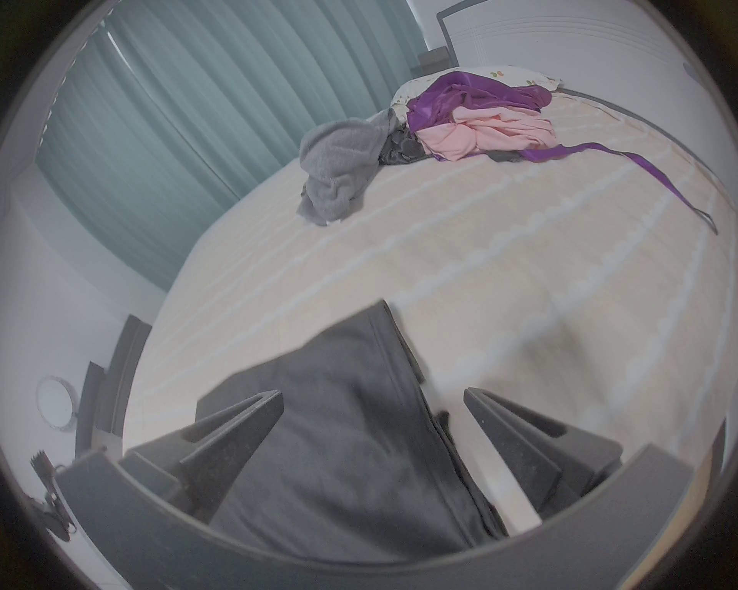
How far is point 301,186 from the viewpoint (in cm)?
51.9

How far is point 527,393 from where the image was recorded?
0.326 ft

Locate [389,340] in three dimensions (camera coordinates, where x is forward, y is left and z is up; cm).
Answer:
(14.8, -1.6, -3.4)

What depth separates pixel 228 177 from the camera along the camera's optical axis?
3.750 ft

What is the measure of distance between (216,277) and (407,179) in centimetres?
50.2

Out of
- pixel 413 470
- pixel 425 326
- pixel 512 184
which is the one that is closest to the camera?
pixel 413 470

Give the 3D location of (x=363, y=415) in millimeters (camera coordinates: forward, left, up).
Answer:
(128, 4, -84)

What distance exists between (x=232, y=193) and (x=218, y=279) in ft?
4.226

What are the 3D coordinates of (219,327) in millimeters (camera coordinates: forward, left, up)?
(304, 268, -57)

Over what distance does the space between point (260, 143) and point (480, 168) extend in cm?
147.0

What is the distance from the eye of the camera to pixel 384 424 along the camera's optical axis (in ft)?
0.390

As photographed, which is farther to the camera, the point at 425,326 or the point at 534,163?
the point at 534,163

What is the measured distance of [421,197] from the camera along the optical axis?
0.250m

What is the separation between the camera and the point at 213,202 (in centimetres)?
124.2

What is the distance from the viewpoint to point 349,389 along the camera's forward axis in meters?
0.140

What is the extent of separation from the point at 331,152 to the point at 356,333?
302 mm

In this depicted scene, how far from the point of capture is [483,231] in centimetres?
17.9

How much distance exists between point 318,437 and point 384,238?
0.697 ft

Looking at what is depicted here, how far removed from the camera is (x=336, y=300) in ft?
0.700

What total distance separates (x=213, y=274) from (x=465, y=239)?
2.012 feet

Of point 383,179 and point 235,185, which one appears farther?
point 235,185

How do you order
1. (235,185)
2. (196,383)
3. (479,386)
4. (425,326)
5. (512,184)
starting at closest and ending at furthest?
(479,386) < (425,326) < (512,184) < (196,383) < (235,185)
